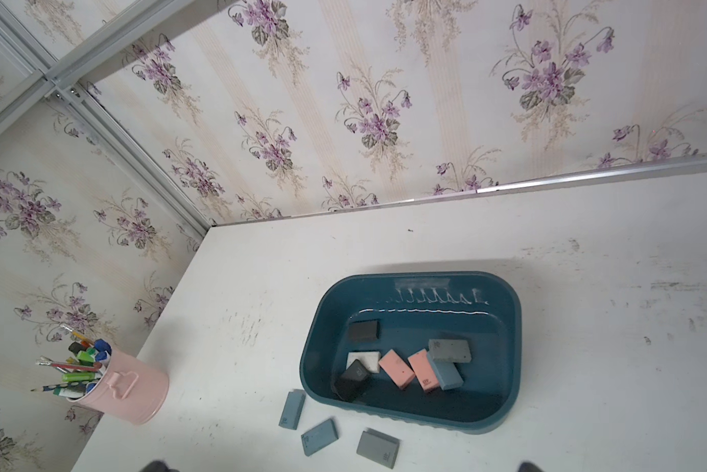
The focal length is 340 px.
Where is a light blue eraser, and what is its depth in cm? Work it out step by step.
Location: (319, 437)
Edge pixels: (302, 446), (335, 427)
Size in the image = sqrt((335 - 302)^2 + (446 - 427)^2) = 38 px
Actual size ≈ 4.7 cm
Depth = focal length * actual size / size in the image = 340 * 4.7 / 38 = 42.1 cm
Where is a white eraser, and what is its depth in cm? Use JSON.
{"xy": [367, 357], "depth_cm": 45.4}
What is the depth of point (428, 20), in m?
0.423
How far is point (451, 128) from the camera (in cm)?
51.3
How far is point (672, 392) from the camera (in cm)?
31.1
